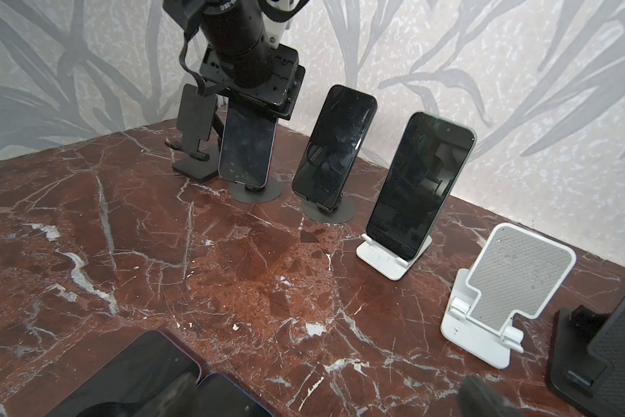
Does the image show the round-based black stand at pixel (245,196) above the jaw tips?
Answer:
Yes.
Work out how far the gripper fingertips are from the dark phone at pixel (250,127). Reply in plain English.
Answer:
approx 0.345 m
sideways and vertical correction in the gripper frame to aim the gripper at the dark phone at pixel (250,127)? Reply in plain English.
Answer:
The alignment correction needed for the dark phone at pixel (250,127) in the gripper's own frame is 0.108 m to the left and 0.050 m up.
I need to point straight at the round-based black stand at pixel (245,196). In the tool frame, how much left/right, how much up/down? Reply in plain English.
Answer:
Move 0.131 m to the left and 0.045 m down.
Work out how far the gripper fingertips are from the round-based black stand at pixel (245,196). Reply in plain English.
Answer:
approx 0.362 m
